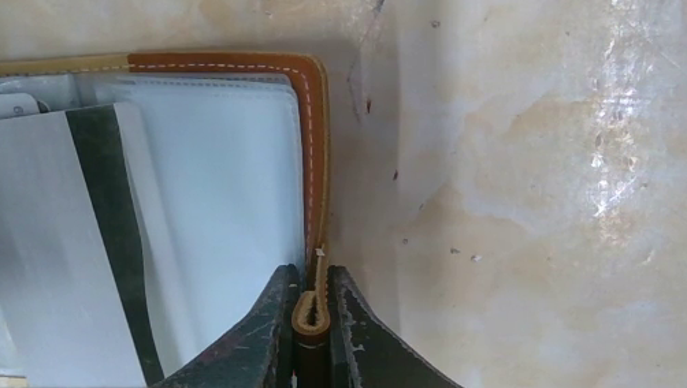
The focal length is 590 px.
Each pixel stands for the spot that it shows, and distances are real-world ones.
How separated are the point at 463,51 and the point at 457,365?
86mm

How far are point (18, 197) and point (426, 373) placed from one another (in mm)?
123

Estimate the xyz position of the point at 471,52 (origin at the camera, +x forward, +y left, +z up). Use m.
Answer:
(0.135, -0.029, 0.032)

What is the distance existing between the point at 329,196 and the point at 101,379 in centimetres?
8.9

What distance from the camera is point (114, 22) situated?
148 millimetres

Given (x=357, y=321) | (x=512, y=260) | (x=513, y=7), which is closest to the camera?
(x=357, y=321)

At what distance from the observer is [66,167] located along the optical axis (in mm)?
150

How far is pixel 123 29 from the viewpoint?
148mm

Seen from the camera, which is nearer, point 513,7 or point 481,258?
point 513,7

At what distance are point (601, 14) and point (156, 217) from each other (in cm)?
11.7

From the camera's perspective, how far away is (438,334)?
16.3 cm

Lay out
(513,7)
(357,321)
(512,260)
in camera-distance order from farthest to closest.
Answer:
(512,260) > (513,7) > (357,321)

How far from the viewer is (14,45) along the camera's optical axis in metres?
0.156

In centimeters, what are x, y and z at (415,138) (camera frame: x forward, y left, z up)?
(14.4, -1.7, 1.3)

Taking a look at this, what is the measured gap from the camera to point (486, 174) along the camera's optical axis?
144mm

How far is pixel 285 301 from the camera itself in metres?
0.115

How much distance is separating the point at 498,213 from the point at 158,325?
9.8 centimetres

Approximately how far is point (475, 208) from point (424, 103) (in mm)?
29

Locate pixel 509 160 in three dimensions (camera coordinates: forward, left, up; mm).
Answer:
(142, -40, 8)

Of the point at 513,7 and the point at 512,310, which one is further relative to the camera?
the point at 512,310

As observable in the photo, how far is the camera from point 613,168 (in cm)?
13.8

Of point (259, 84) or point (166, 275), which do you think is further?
point (166, 275)

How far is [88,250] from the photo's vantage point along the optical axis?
0.517 ft
